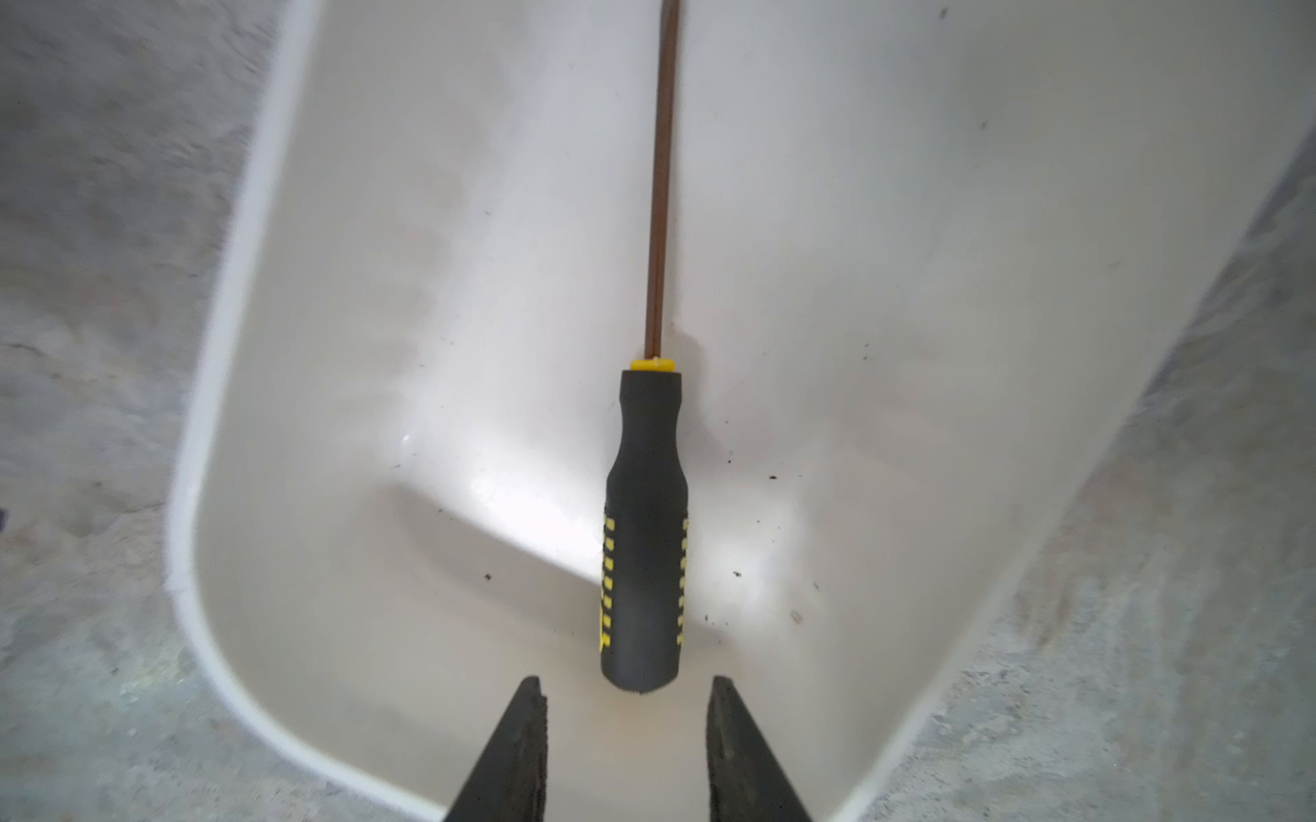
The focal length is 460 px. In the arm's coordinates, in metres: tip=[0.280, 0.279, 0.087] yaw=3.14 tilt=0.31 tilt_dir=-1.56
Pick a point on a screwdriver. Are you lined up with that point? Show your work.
Screwdriver: at (646, 523)
Spot straight below the gripper: (648, 588)
Offset right in the picture ≈ -0.001 m
Offset up in the picture ≈ 0.018 m
Picture right, in the arm's axes = (cos(yaw), sin(yaw)) = (cos(3.14), sin(3.14)) = (-1.000, 0.002)
Picture up, in the arm's axes = (-sin(yaw), cos(yaw)) = (-0.002, -1.000)
Move = offset right * picture right + offset up * picture up = -0.001 * (-1.000, 0.002) + 0.018 * (-0.002, -1.000) = (0.001, -0.018) m
Goal = tip + move = (0.280, 0.279) + (0.001, -0.018) = (0.281, 0.261) m
Distance to move = sqrt(0.001^2 + (-0.018)^2) = 0.018 m
Lined up (within 0.02 m)? 0.018 < 0.02, so yes
